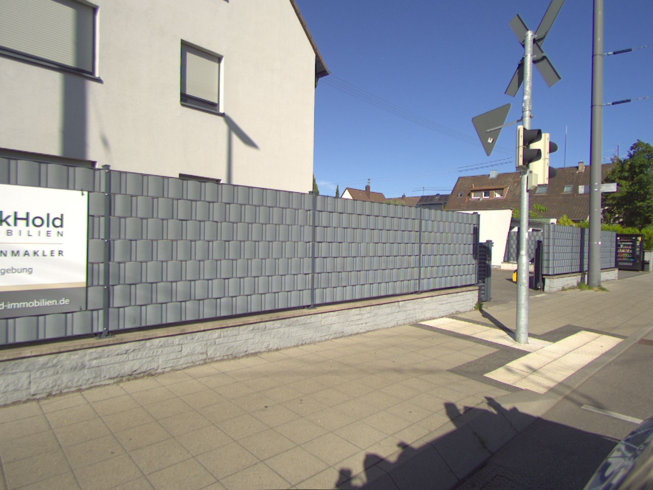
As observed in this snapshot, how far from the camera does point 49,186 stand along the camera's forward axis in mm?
3223

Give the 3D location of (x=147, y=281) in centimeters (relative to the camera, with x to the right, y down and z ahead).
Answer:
(-171, 33, 381)

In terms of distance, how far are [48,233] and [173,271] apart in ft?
3.69

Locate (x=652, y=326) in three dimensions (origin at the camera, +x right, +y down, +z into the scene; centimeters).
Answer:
(599, 145, 775)

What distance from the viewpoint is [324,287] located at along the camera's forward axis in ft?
18.0

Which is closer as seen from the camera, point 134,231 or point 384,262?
point 134,231

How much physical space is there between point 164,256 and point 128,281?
0.40 m

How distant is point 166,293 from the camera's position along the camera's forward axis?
155 inches

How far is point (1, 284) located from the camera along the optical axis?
302 centimetres

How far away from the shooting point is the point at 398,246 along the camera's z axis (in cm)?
664

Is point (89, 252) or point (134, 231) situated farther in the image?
point (134, 231)

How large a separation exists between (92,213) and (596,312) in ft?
31.1

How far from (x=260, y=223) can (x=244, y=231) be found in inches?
9.1

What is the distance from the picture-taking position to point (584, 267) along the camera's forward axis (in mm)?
13938

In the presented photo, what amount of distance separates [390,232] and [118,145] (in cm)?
573

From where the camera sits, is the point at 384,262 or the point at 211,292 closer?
the point at 211,292

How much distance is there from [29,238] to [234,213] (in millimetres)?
1907

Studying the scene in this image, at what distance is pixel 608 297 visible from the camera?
11.1 metres

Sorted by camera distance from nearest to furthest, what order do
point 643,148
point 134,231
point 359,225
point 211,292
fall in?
point 134,231
point 211,292
point 359,225
point 643,148

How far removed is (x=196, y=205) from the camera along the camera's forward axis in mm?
4163

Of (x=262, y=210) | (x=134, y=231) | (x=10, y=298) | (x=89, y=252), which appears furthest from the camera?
(x=262, y=210)

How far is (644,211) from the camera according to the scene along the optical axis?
1354 inches

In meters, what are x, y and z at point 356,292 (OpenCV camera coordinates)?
(0.44, 0.67, 5.91)
